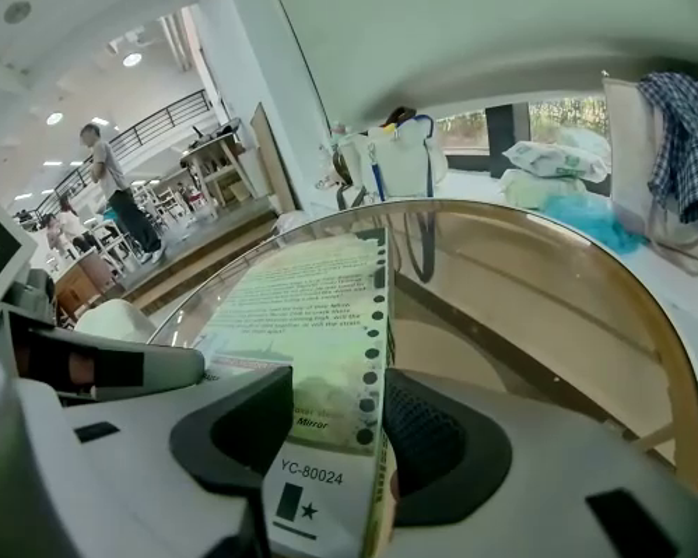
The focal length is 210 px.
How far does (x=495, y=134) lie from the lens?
0.400m

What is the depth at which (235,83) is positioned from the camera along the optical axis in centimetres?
124.8

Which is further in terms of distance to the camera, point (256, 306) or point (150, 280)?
point (150, 280)

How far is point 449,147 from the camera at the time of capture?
64.1cm

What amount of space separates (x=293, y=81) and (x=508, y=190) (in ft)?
3.723

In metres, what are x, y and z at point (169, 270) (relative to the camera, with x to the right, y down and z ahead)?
(-1.643, -0.057, 1.586)

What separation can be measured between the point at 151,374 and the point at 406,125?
0.582 metres

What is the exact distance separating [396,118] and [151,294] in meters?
2.193

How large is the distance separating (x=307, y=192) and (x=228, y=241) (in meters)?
1.077

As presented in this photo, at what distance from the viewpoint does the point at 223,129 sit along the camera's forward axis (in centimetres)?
168.8

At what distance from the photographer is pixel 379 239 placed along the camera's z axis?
0.168 meters

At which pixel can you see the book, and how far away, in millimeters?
(302, 297), 144 millimeters

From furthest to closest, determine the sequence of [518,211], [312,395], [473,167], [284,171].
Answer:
1. [284,171]
2. [473,167]
3. [518,211]
4. [312,395]

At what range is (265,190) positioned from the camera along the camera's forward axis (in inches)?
81.12

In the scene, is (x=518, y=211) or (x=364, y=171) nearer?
(x=518, y=211)

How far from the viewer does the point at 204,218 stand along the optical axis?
8.546 ft

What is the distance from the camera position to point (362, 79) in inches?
23.31

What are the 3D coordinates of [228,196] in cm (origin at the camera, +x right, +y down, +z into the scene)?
(-177.3, -120.9, 271.9)
